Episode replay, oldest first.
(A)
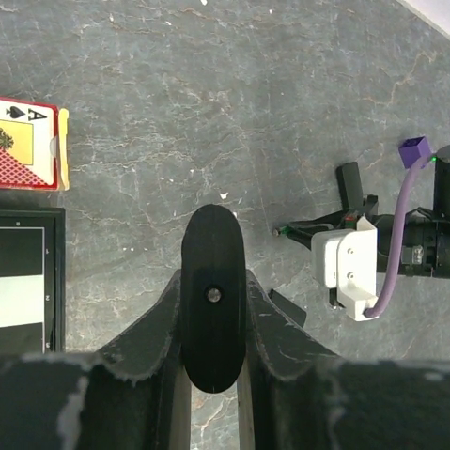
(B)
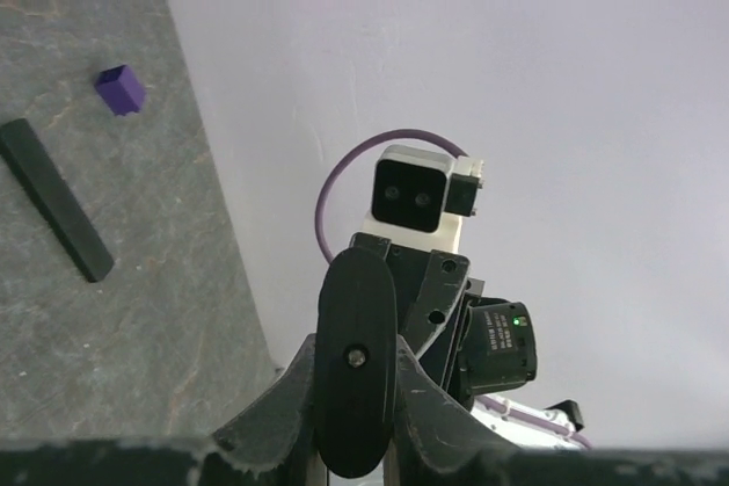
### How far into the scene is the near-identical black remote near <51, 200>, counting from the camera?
43.1 centimetres

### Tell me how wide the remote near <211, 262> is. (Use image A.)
1.5 centimetres

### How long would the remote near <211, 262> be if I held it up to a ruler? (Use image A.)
4.6 centimetres

